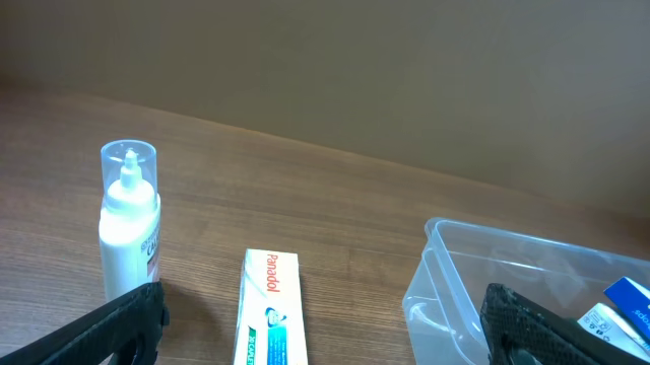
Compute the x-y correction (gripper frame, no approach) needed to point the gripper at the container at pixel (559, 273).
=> Right 9.2 inches, down 6.0 inches.
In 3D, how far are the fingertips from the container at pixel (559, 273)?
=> 13.2 inches.
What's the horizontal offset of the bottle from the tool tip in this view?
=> Left 4.7 inches.
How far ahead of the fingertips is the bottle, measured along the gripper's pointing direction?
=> 3.9 inches.
